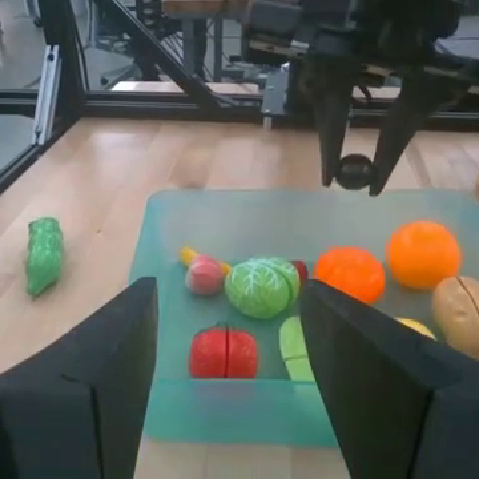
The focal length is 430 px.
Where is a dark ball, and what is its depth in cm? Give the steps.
Position in the image: (355, 169)
Edges: (337, 172), (374, 172)
Span in pixels = 374 - 337 = 37 px
Actual span ~ 2.3 cm
Distance from the camera = focal length * actual span / span in pixels = 430 * 2.3 / 37 = 26.7 cm
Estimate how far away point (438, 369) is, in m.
0.06
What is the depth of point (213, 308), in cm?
34.0
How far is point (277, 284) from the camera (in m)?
0.30
